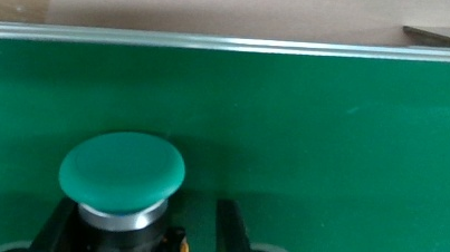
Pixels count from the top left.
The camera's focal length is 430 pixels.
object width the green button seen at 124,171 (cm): 3.8
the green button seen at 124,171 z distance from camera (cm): 13.1
